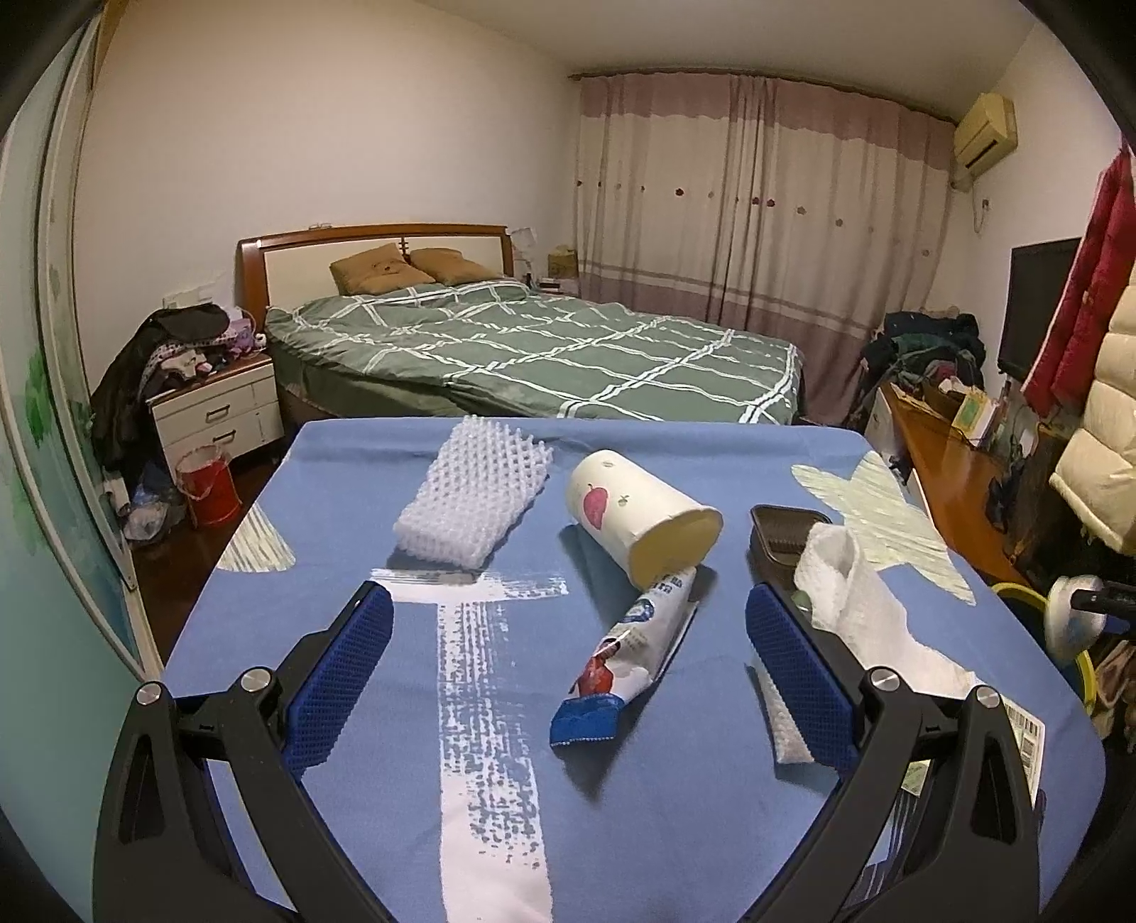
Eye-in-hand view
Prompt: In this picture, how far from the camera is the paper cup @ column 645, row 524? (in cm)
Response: Estimated at 22.9 cm.

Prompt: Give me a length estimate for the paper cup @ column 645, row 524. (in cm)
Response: Maybe 9.7 cm.

